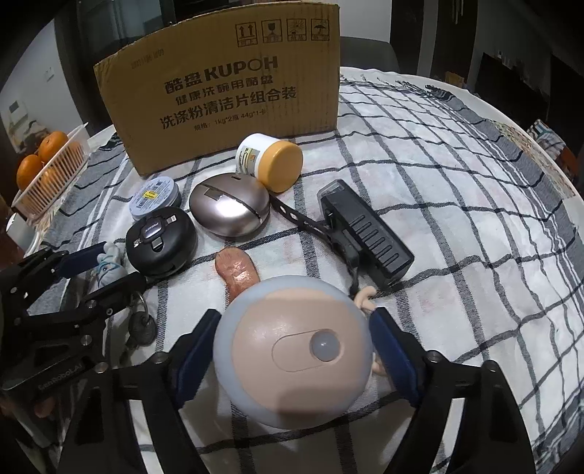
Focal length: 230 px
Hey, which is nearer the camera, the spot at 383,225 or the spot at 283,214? spot at 383,225
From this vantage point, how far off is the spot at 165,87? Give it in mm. 133
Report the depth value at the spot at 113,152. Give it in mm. 276
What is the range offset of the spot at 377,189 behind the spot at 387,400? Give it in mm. 83
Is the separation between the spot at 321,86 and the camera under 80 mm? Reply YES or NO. NO
